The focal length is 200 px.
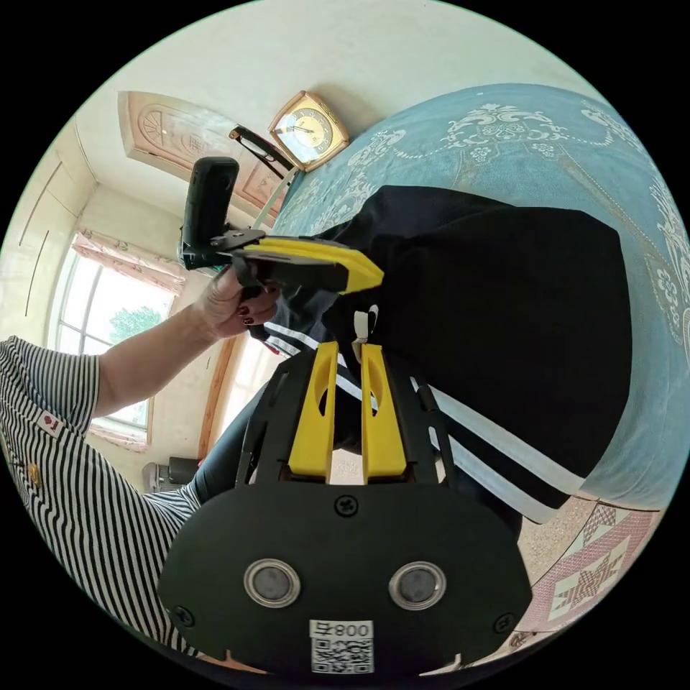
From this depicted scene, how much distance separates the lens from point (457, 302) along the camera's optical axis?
147 millimetres

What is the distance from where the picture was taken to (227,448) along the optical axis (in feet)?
0.879

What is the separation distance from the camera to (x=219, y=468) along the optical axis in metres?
0.253

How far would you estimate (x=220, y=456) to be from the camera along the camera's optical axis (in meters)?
0.264

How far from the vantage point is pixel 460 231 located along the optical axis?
6.04 inches

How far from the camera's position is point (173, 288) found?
6.840ft

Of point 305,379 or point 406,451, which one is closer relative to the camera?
point 406,451

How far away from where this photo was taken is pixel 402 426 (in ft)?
0.237

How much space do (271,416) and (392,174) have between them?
50.6 cm

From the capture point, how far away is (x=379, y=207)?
10.97 inches

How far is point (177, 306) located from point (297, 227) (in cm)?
278.2

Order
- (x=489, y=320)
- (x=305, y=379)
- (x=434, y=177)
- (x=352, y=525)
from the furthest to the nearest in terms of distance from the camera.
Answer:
(x=434, y=177) → (x=489, y=320) → (x=305, y=379) → (x=352, y=525)

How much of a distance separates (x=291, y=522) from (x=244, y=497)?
0.61 inches

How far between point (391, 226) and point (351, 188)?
0.313m

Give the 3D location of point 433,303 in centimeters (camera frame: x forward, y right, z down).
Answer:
(16.2, 7.5, -3.9)

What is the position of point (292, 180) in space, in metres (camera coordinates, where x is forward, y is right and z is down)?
(0.861, -0.300, -0.934)

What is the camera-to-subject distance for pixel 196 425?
268.6cm

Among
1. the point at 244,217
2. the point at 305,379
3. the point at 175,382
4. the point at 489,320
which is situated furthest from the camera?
the point at 175,382

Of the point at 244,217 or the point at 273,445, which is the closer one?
the point at 273,445

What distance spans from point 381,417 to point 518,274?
0.493 feet

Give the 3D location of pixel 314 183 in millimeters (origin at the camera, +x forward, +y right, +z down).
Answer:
(704, -140, -730)

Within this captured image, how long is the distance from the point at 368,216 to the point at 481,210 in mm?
199

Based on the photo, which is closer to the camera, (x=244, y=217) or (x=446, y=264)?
(x=446, y=264)
